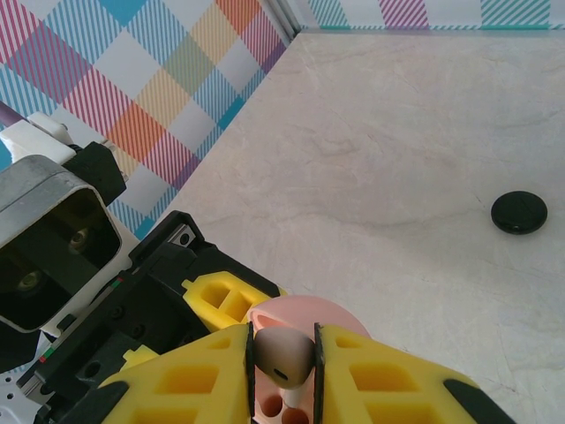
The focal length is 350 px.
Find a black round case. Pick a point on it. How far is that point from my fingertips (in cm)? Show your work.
Where the fingertips would meet: pixel (283, 344), depth: about 9.3 cm
Black round case: pixel (519, 212), depth: about 36.2 cm
Forward = object depth - fingertip depth = 36.2 - 9.3 = 26.9 cm
Right of the fingertips: about 25.2 cm
Down from the fingertips: about -3.6 cm
Straight-line distance = sqrt(forward^2 + right^2 + down^2) = sqrt(26.9^2 + 25.2^2 + (-3.6)^2) = 37.0 cm
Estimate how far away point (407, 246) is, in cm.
42.3
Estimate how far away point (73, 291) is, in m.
0.121
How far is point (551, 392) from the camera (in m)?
0.298
